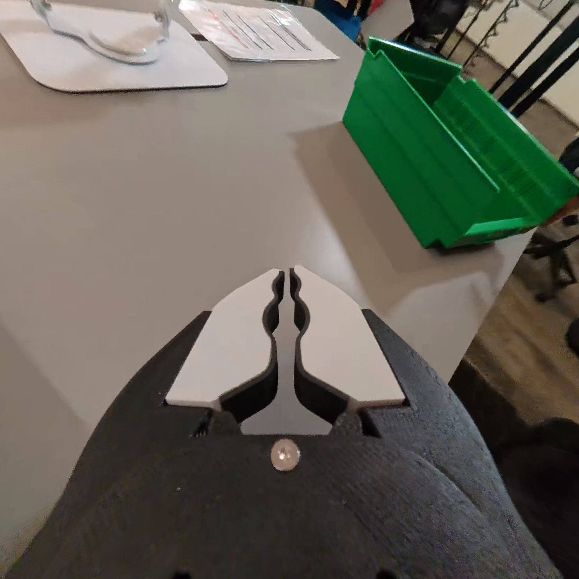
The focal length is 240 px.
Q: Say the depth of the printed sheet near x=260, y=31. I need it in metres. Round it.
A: 0.47 m
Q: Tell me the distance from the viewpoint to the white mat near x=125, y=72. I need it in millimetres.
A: 289 mm
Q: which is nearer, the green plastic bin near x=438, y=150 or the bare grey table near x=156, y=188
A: The bare grey table
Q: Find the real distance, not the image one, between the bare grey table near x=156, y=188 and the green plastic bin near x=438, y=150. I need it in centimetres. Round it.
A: 31 cm
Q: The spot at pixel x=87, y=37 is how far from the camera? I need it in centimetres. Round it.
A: 29 cm
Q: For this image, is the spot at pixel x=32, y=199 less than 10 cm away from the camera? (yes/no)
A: No
